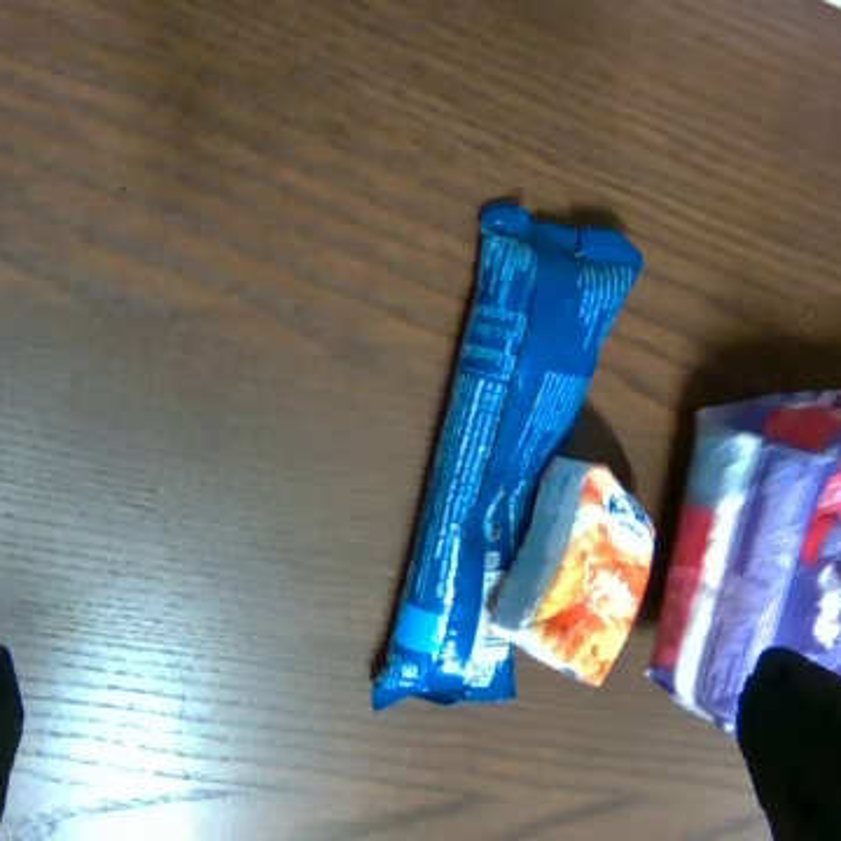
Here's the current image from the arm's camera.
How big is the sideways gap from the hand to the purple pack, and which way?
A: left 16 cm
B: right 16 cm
B
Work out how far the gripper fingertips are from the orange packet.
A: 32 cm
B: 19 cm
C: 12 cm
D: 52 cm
B
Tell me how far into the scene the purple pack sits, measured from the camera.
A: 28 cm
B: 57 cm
A
